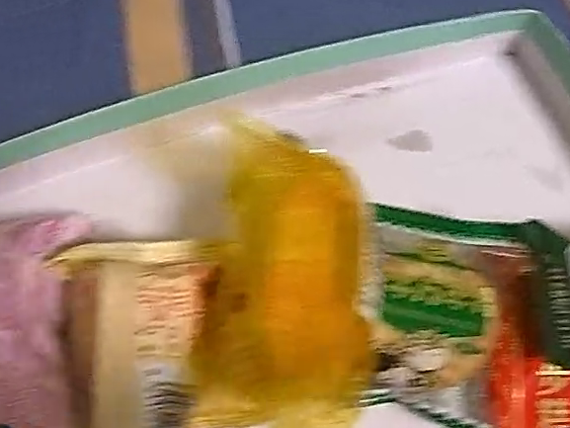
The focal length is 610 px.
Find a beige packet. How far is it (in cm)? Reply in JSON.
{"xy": [148, 376], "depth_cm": 17.2}
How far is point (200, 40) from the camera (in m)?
0.269
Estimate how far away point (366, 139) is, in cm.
25.2
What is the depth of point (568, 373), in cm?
20.7
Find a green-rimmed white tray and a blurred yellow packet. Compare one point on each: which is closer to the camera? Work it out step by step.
Green-rimmed white tray: at (366, 49), depth ≈ 24.3 cm
Blurred yellow packet: at (296, 287), depth ≈ 18.0 cm
Compare the depths: 18.0 < 24.3
Answer: blurred yellow packet
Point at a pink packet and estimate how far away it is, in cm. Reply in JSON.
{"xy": [0, 336], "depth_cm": 17.0}
